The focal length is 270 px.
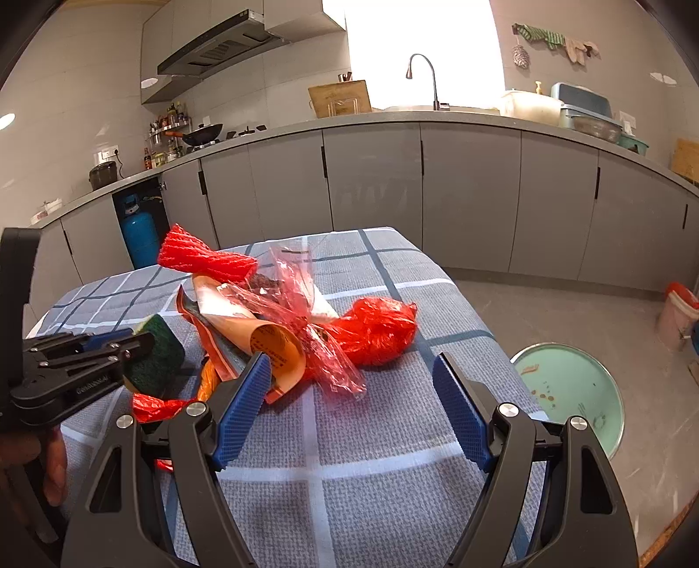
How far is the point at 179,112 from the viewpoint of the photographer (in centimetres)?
163.1

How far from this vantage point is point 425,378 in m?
0.201

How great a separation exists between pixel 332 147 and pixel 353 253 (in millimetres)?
868

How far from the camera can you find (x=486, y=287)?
45.40 inches

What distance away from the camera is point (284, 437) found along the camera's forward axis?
0.166 meters

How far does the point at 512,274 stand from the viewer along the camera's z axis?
110.9 centimetres

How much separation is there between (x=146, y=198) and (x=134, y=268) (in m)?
0.519

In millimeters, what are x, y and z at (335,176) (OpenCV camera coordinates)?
(-66, -496, 1144)

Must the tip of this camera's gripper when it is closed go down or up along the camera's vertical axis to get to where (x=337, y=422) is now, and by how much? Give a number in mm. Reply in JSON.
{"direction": "down", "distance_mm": 60}

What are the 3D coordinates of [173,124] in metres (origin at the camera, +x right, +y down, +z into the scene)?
(-1.508, -1.384, 1.618)

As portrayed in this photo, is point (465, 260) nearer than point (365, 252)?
No

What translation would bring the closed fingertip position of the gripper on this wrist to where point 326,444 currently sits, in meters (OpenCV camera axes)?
(-0.017, 0.069, 0.030)

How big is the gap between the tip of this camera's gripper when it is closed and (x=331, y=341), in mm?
68

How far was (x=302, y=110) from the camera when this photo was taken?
1499 mm

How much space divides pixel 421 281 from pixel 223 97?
7.279 ft

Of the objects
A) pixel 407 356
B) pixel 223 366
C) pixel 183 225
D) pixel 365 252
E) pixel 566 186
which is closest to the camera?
pixel 223 366

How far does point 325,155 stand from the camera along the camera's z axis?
1.104 metres

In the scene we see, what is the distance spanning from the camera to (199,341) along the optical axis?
10.37 inches

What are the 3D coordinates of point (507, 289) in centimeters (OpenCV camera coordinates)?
(74.1, 1.1, 112.0)

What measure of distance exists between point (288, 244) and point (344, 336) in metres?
0.293

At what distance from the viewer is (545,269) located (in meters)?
1.030

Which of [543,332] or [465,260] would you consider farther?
[465,260]

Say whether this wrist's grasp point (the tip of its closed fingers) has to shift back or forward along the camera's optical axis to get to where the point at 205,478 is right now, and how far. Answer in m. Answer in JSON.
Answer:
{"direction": "back", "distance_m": 0.084}

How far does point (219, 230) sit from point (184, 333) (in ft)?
4.740

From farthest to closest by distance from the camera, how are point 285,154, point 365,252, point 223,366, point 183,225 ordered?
point 183,225 → point 285,154 → point 365,252 → point 223,366

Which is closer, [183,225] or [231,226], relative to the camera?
[231,226]

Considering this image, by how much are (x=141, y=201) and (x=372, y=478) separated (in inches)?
84.52
